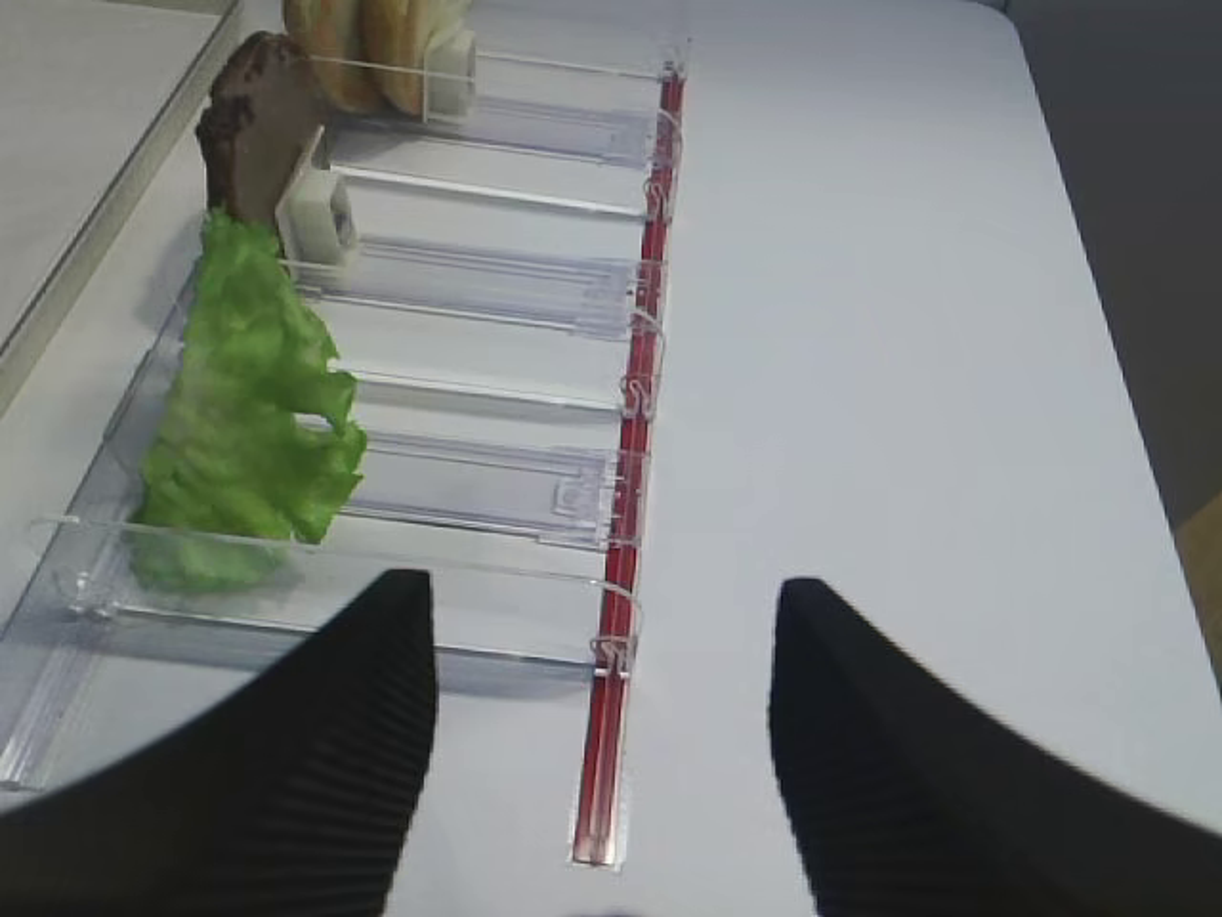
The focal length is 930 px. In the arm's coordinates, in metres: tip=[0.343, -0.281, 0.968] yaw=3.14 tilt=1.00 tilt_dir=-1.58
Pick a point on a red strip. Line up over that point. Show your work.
Red strip: pixel (608, 696)
Going straight down, the gripper lands at: (602, 881)
Gap right in the picture ≈ 0.001 m
Gap up in the picture ≈ 0.053 m
Picture right, in the arm's axes = (cos(yaw), sin(yaw)) = (cos(3.14), sin(3.14)) = (-1.000, 0.002)
Picture up, in the arm's axes = (-sin(yaw), cos(yaw)) = (-0.002, -1.000)
Move = gap right * picture right + gap up * picture up = 0.001 * (-1.000, 0.002) + 0.053 * (-0.002, -1.000) = (-0.001, -0.053) m
Goal = tip + move = (0.343, -0.281) + (-0.001, -0.053) = (0.342, -0.334) m
Distance to move = sqrt((-0.001)^2 + (-0.053)^2) = 0.053 m
Lined up before moving (within 0.02 m)? 0.053 >= 0.02, so no
